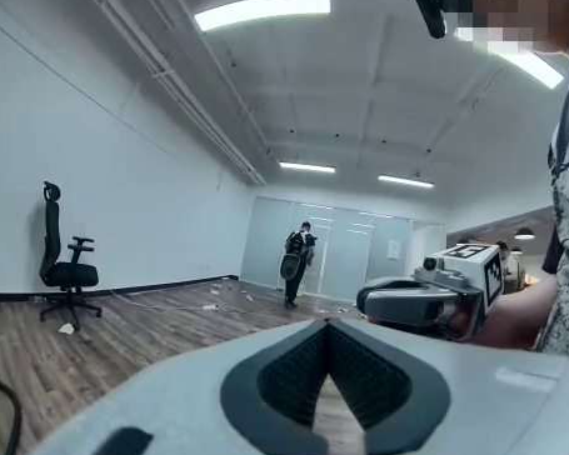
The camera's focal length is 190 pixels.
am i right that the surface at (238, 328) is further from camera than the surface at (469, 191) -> nope
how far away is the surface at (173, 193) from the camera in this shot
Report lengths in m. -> 3.10 m
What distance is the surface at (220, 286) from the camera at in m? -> 4.09 m
